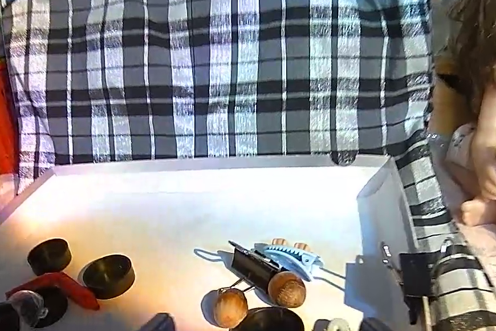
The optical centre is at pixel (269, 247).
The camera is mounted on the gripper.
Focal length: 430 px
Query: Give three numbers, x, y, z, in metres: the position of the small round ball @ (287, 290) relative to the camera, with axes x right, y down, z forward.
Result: (0.009, 0.038, 0.223)
